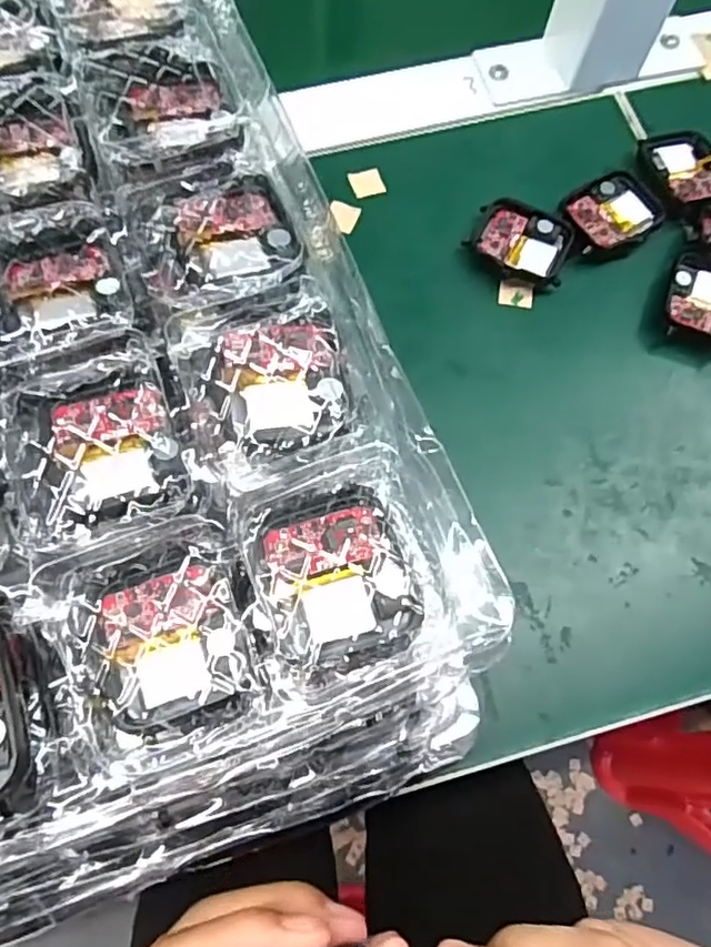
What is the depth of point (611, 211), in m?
0.307
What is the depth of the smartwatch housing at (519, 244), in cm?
30.7
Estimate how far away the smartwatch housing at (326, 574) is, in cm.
16.3
